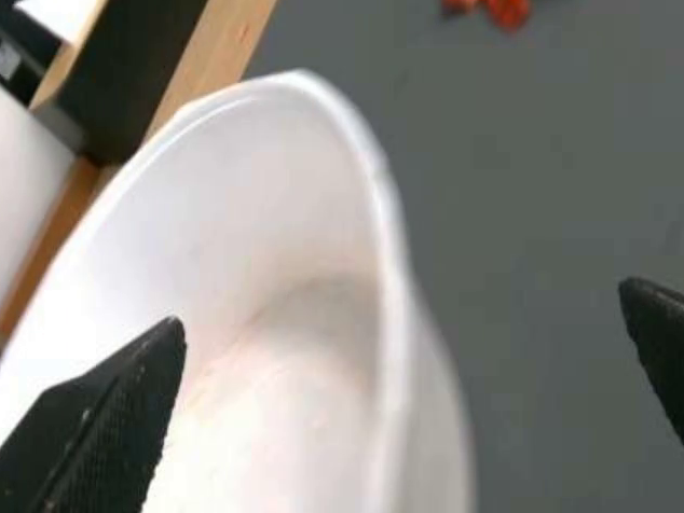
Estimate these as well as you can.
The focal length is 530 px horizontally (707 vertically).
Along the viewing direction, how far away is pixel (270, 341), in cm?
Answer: approximately 29.9 cm
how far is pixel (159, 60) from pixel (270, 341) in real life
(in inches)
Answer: approximately 12.9 in
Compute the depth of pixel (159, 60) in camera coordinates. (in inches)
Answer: approximately 20.8 in
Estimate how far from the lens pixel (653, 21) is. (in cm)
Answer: approximately 24.1 cm
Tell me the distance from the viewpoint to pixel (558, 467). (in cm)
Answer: approximately 19.1 cm
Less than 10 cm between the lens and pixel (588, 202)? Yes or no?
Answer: no
